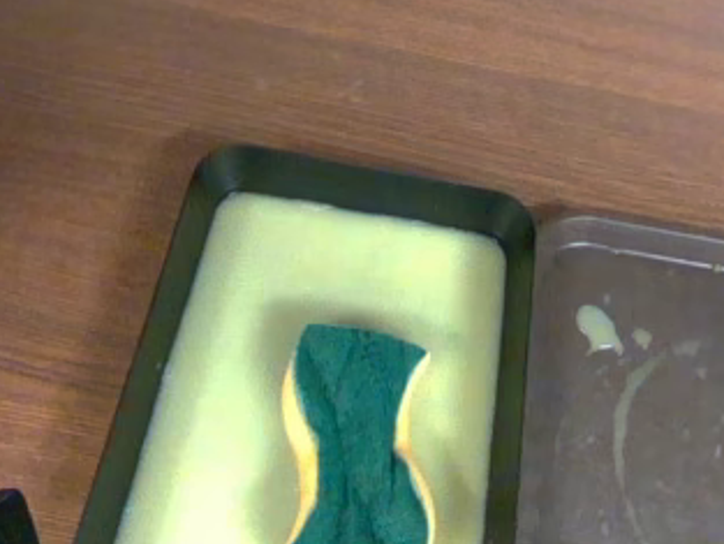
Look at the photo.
[request] Is the gap between the camera and the surface at [600, 278] smaller than 80 cm? Answer yes or no.
[reply] Yes
[request] What distance separates the surface at [65, 501] from the camera?
[reply] The range from the camera to the surface at [65, 501] is 37.0 cm.
[request] Any idea how far the surface at [553, 153] is from the surface at [21, 77]?
[reply] The surface at [21, 77] lies at a distance from the surface at [553, 153] of about 34.4 cm.
[request] 20 cm: is the surface at [362, 177] farther than that from the camera? Answer yes or no.
[reply] Yes
[request] Give the depth of the surface at [553, 153] relative to the camera.
[reply] The camera sees the surface at [553, 153] at a depth of 48.7 cm.
[request] How far off is the surface at [722, 45] from whoever took this picture?
[reply] From where the picture was taken, the surface at [722, 45] is about 54.4 cm away.
